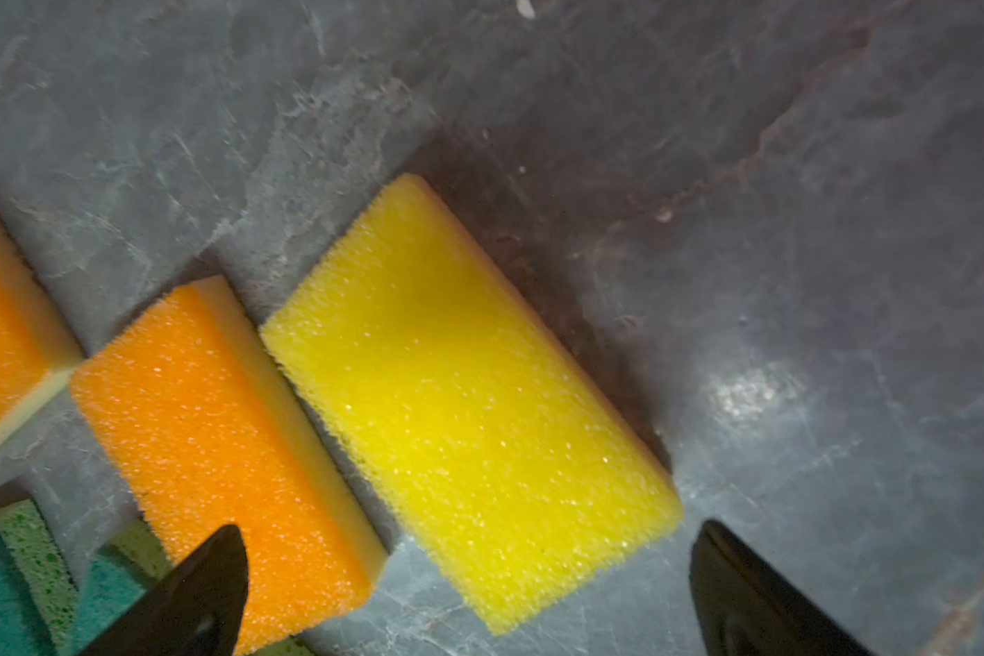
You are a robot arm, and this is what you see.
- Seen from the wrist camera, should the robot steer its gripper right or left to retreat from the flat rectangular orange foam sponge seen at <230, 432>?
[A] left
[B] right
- [B]
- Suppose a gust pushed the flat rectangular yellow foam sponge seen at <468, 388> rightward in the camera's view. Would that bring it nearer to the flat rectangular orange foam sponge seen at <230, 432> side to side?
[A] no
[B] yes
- [A]
